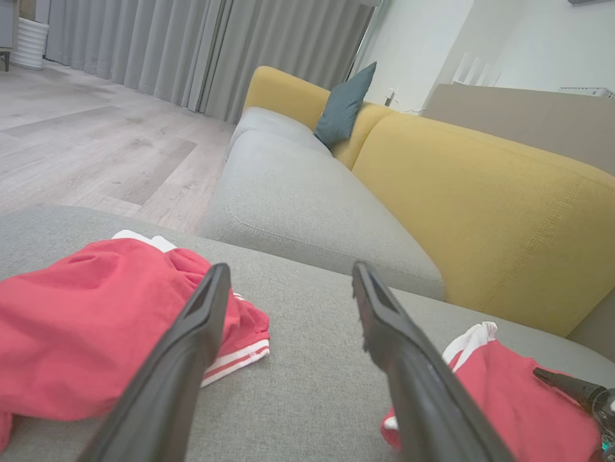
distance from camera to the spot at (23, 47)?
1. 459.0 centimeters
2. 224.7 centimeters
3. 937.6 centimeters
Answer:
2
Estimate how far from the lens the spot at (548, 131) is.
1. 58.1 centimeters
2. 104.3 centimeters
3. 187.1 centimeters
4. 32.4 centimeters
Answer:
2
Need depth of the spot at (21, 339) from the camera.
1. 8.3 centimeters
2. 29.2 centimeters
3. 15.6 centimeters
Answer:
3
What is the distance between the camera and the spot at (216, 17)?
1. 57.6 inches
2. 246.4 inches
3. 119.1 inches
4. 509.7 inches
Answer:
3
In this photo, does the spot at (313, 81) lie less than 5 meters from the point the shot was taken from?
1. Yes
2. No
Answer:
1
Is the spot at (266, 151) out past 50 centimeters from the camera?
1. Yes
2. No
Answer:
1
